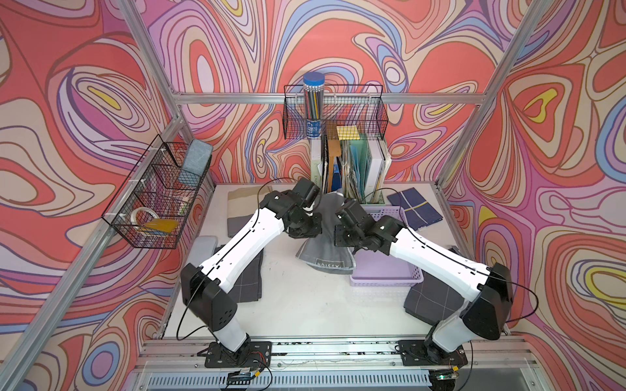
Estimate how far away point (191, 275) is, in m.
0.44
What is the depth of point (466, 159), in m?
1.06
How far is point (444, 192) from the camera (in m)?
1.25
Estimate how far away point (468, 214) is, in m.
1.05
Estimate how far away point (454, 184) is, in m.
1.16
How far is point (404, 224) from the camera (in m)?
0.55
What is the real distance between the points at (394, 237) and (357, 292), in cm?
43.1
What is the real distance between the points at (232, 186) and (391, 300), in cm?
91.6
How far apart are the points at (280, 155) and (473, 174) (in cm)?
86.1
